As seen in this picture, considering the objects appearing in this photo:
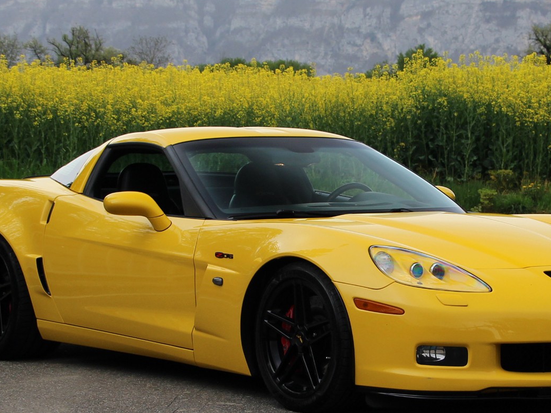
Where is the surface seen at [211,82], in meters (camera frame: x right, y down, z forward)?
(-1.27, -2.47, 22.66)

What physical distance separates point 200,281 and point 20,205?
169cm

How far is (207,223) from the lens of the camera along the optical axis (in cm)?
565

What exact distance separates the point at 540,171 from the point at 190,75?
25.8ft

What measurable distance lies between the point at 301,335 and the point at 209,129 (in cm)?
179

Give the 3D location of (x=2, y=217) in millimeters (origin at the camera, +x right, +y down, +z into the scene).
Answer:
(-1608, 67, 6762)

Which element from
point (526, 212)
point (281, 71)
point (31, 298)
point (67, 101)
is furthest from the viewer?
point (281, 71)

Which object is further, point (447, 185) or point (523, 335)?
point (447, 185)

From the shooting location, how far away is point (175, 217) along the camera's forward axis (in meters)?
5.87

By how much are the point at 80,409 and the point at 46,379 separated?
0.85 m

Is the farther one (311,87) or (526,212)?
(311,87)

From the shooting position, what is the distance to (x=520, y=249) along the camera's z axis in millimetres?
4981

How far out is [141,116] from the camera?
67.2ft

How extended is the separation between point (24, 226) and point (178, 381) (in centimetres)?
143

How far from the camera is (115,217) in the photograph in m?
6.11

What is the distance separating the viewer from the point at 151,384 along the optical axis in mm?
5800

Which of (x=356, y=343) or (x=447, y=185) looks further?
(x=447, y=185)

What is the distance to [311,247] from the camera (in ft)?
16.5

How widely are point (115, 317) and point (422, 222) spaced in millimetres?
1736

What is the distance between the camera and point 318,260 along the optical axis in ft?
16.2

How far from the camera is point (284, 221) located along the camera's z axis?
214 inches

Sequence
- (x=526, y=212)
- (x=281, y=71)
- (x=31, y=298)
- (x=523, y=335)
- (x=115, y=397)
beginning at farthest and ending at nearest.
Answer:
(x=281, y=71) > (x=526, y=212) > (x=31, y=298) > (x=115, y=397) > (x=523, y=335)

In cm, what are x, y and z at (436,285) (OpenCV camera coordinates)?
(67, 33, 471)
